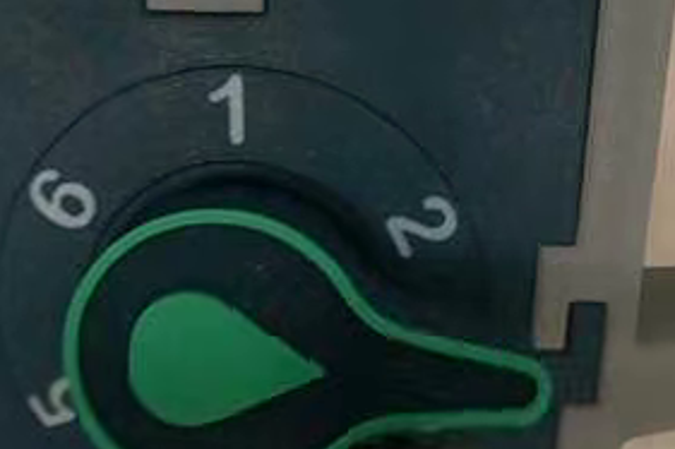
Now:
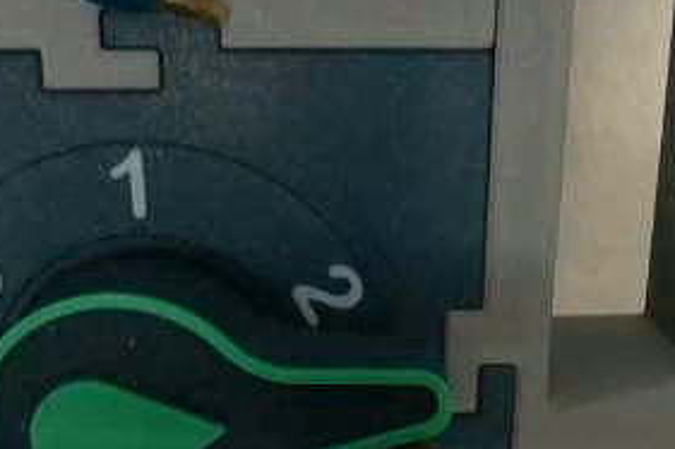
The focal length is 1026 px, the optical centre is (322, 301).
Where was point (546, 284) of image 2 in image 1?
[639, 229]
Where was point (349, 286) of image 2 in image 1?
[443, 219]
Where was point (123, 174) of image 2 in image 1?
[222, 98]
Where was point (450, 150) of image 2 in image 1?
[552, 82]
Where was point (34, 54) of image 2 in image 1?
out of view
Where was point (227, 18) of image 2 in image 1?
out of view
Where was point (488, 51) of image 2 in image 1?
out of view
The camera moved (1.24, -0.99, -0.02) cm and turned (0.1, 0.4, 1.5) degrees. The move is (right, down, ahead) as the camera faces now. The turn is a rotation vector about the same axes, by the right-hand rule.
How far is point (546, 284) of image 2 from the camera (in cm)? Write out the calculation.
Match in image 1: (639, 229)
Lens distortion: small
Without the rotation = (639, 229) rotated by (-0.1, -0.4, -1.5) degrees = (629, 223)
Parallax in x = 629 - 546 = 83 px
Pixels from centre = 629 - 322 = 307 px
Depth = (focal length * move right - pixels from centre * move ahead) / parallax = (1026 * 1.24 - 307 * (-0.02)) / 83 = (1272.24 - (-6.14)) / 83 = 1278.38 / 83 = 15.4 cm
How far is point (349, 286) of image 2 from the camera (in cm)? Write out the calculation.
Match in image 1: (443, 219)
Lens distortion: small
Without the rotation = (443, 219) rotated by (-0.1, -0.4, -1.5) degrees = (434, 218)
Parallax in x = 434 - 349 = 85 px
Pixels from centre = 434 - 322 = 112 px
Depth = (focal length * move right - pixels from centre * move ahead) / parallax = (1026 * 1.24 - 112 * (-0.02)) / 85 = (1272.24 - (-2.24)) / 85 = 1274.48 / 85 = 15.0 cm
